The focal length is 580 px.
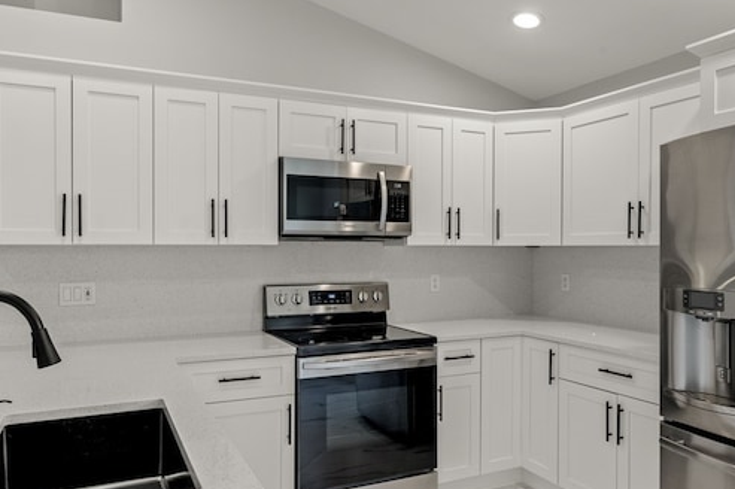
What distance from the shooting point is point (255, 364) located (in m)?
2.69

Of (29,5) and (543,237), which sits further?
(543,237)

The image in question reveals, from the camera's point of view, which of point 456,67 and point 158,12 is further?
point 456,67

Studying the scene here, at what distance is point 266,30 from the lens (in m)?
3.38

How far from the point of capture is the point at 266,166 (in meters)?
3.03

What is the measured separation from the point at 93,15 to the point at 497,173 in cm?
245

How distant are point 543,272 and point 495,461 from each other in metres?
1.40

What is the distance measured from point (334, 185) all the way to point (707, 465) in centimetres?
205

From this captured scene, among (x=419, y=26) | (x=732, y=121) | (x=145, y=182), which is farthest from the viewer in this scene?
(x=419, y=26)

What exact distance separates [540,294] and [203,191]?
2442 mm

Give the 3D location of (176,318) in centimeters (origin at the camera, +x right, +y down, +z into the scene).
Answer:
(-102, 40, 312)

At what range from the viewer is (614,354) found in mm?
2762

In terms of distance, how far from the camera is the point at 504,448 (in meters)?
3.31

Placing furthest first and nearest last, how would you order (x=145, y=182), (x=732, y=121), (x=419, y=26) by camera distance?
(x=419, y=26), (x=145, y=182), (x=732, y=121)

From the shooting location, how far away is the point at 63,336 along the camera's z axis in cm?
288

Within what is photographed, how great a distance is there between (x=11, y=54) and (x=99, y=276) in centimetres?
109

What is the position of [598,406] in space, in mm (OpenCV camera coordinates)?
(1143, 800, 2860)

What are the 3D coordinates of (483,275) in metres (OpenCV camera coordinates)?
(0.80, 0.21, 4.00)

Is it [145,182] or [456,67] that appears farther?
[456,67]

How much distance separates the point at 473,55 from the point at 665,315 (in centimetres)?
216

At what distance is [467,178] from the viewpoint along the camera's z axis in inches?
141

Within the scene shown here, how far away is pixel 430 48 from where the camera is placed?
3.74 meters

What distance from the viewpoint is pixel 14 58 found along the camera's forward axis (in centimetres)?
253
